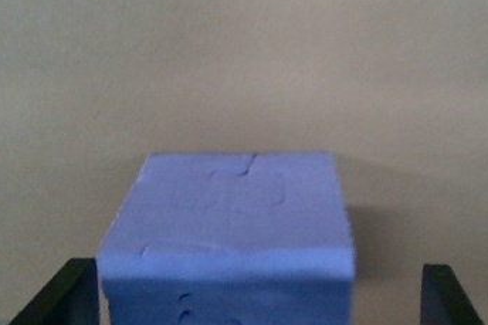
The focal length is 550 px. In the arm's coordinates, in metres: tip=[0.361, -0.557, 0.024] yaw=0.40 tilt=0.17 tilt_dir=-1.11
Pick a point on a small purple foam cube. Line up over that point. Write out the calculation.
Small purple foam cube: at (229, 290)
Spot straight below the gripper: (260, 290)
Offset right in the picture ≈ -0.005 m
Offset up in the picture ≈ 0.024 m
Picture right, in the arm's axes = (cos(yaw), sin(yaw)) = (cos(0.40), sin(0.40)) = (0.921, 0.389)
Picture up, in the arm's axes = (-sin(yaw), cos(yaw)) = (-0.389, 0.921)
Move = offset right × picture right + offset up × picture up = -0.005 × (0.921, 0.389) + 0.024 × (-0.389, 0.921) = (-0.014, 0.020) m
Target = tip + move = (0.361, -0.557) + (-0.014, 0.020) = (0.347, -0.537) m
Distance to move = √((-0.014)² + 0.020²) = 0.024 m
Already lined up (within 0.02 m)? 0.024 ≥ 0.02, so no
